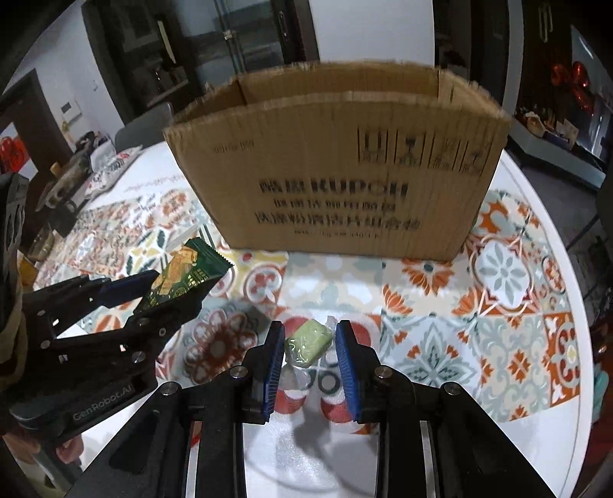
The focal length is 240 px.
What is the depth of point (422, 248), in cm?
18.9
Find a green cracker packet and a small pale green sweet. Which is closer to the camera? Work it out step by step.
Green cracker packet: at (196, 263), depth ≈ 13.8 cm
Small pale green sweet: at (311, 339), depth ≈ 11.5 cm
Compare the depths: 11.5 < 13.8
Answer: small pale green sweet
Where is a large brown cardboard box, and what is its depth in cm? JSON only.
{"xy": [364, 158], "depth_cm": 12.7}
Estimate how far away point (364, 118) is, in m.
0.105
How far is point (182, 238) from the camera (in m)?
0.283
